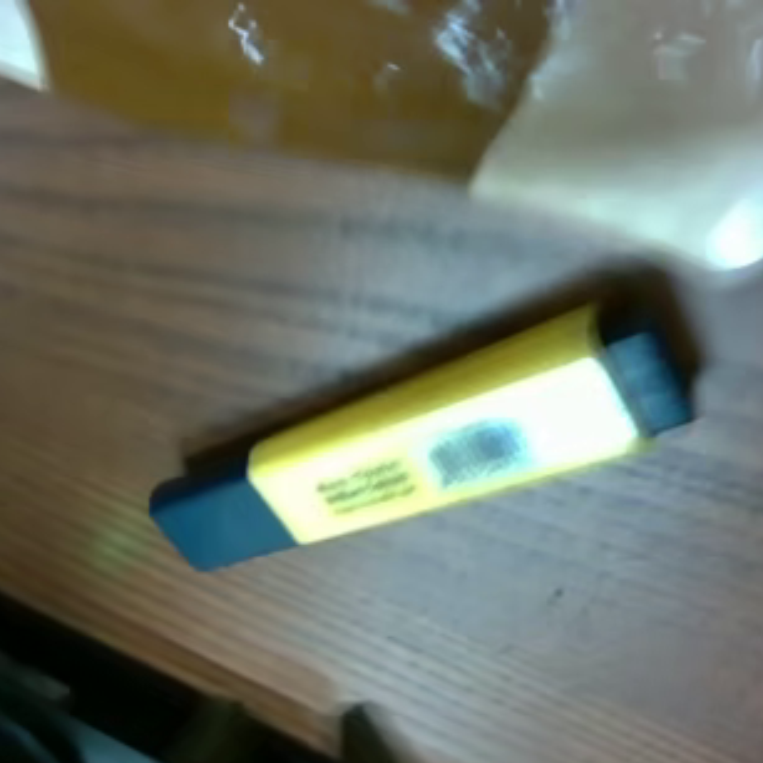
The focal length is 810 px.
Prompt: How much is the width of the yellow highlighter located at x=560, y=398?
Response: roughly 0.025 meters

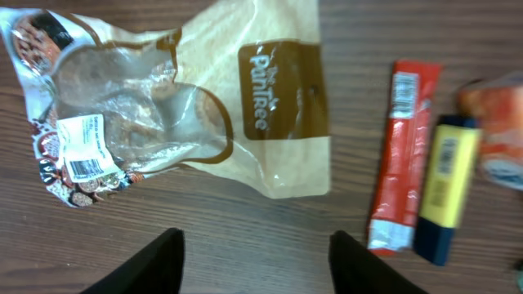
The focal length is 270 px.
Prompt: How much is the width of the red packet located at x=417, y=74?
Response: roughly 0.031 meters

